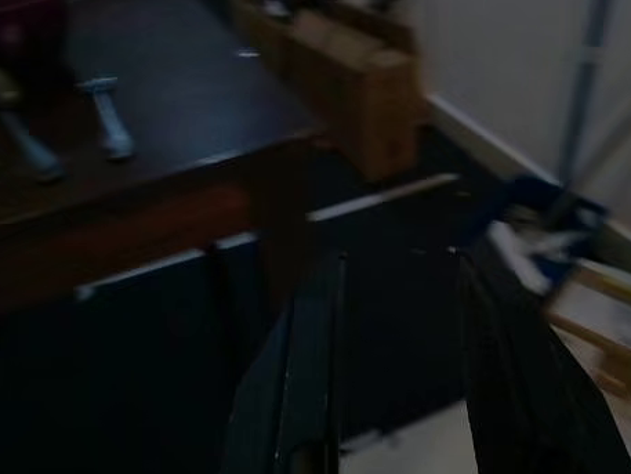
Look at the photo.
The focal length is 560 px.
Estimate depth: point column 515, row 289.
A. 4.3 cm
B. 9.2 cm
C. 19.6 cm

B. 9.2 cm

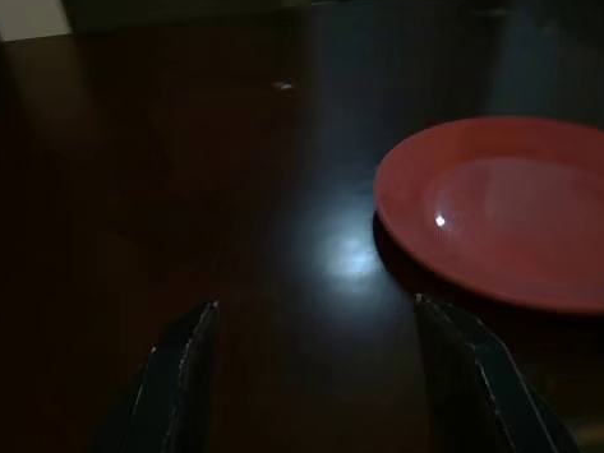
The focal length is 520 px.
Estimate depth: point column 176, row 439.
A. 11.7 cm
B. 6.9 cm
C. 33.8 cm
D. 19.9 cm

B. 6.9 cm

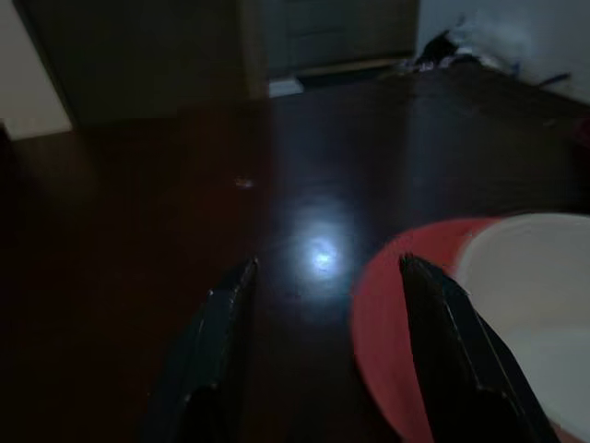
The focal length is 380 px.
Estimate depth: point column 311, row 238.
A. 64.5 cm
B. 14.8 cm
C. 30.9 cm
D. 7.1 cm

C. 30.9 cm

